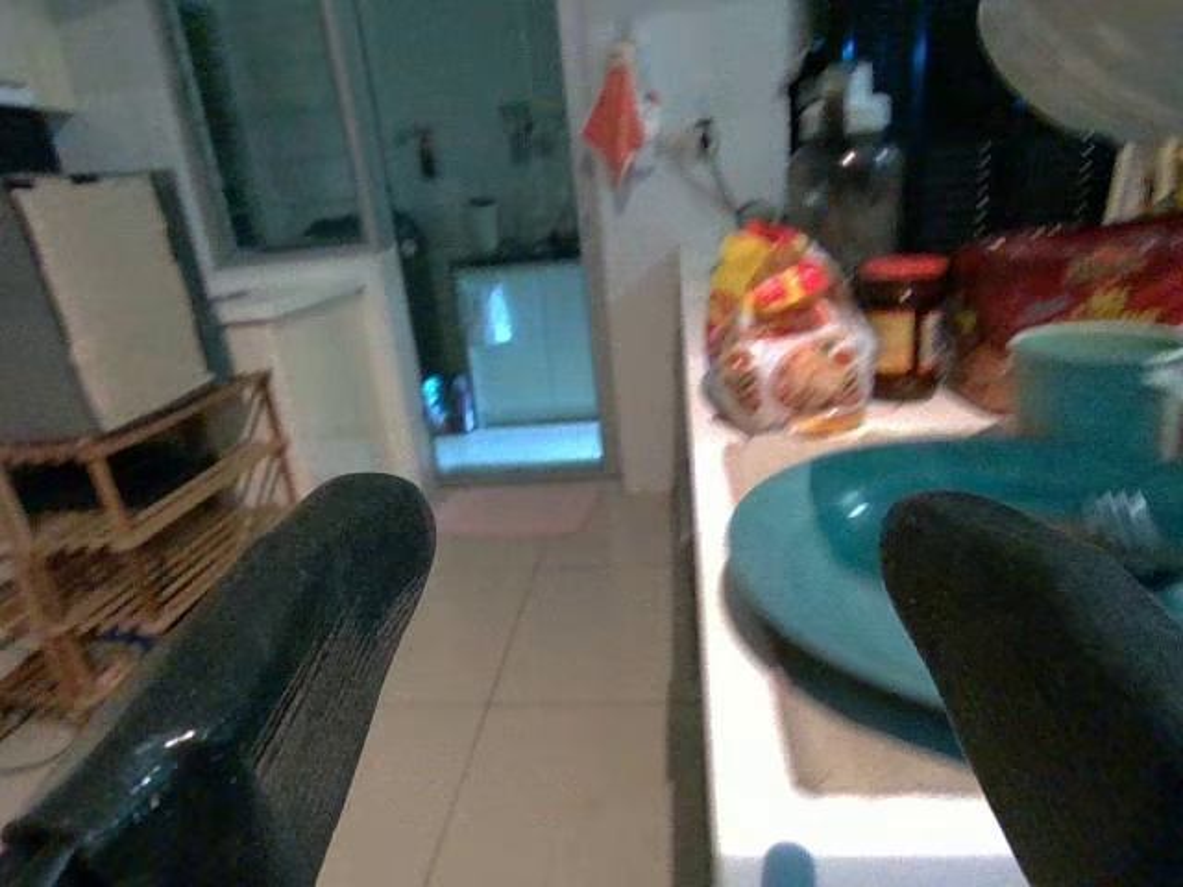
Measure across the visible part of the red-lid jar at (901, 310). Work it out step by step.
Physical size ≈ 11.2 cm
Edge pixels: (898, 398), (903, 256)
Size in pixels = √((903 − 898)² + (398 − 256)²) = 142 px
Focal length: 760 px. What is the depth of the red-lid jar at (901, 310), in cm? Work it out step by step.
Distance = focal length × physical size ÷ size in pixels = 760 × 11.2 ÷ 142 = 59.9 cm
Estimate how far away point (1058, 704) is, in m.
0.068
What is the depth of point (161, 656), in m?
0.061
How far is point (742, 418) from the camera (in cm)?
55.6
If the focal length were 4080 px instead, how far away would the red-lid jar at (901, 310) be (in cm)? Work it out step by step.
Distance = focal length × physical size ÷ size in pixels = 4080 × 11.2 ÷ 142 = 321.8 cm
